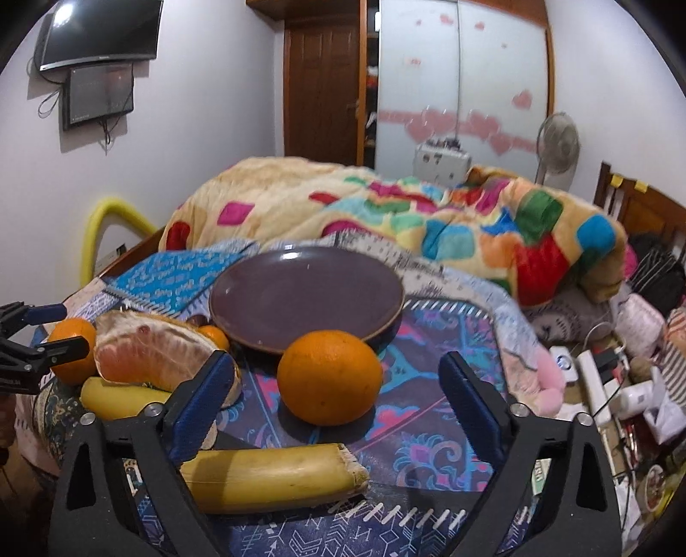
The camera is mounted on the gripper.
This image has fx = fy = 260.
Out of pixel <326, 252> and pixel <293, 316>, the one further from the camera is pixel <326, 252>.
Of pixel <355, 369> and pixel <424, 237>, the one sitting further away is pixel <424, 237>.
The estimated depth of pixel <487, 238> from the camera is 500 millimetres.
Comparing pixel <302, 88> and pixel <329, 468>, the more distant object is pixel <302, 88>.
